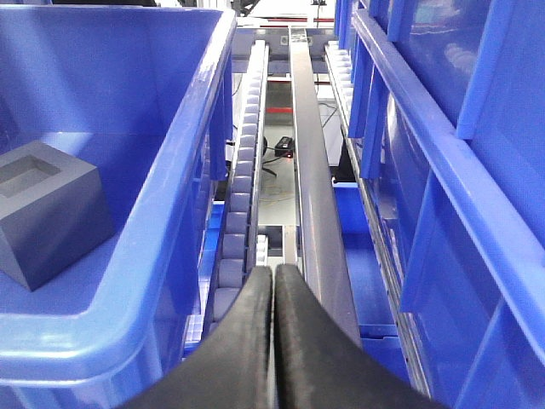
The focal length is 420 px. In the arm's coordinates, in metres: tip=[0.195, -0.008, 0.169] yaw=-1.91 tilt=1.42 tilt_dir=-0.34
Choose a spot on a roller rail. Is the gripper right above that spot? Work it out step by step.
Roller rail: at (243, 196)
Going straight down, the gripper lands at: (268, 348)
Offset right in the image ~ -0.024 m
Offset up in the image ~ 0.341 m
Image right, in the arm's axes = (cos(yaw), sin(yaw)) = (cos(-1.91), sin(-1.91)) = (-0.333, -0.943)
Image up, in the arm's axes = (-sin(yaw), cos(yaw)) = (0.943, -0.333)
Move = offset right * image right + offset up * image up = -0.024 * (-0.333, -0.943) + 0.341 * (0.943, -0.333) = (0.330, -0.091) m
New position = tip + move = (0.195, -0.008) + (0.330, -0.091) = (0.525, -0.099) m
Length of the move = sqrt(0.330**2 + (-0.091)**2) = 0.342 m
Lined up (within 0.02 m)? 0.342 >= 0.02, so no
